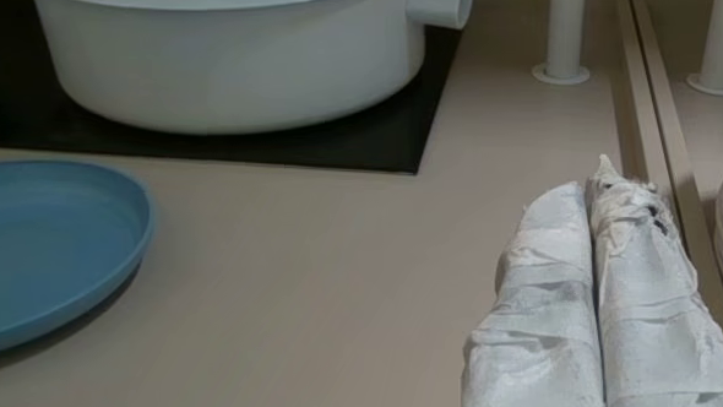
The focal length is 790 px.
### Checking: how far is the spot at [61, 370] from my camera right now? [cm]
approximately 41.3 centimetres

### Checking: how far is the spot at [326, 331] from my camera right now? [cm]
approximately 42.2 centimetres

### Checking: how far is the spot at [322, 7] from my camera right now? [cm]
approximately 58.4 centimetres

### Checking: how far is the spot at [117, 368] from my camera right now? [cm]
approximately 41.1 centimetres

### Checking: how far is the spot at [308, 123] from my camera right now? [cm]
approximately 62.0 centimetres

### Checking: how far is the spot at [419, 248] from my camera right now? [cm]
approximately 47.9 centimetres

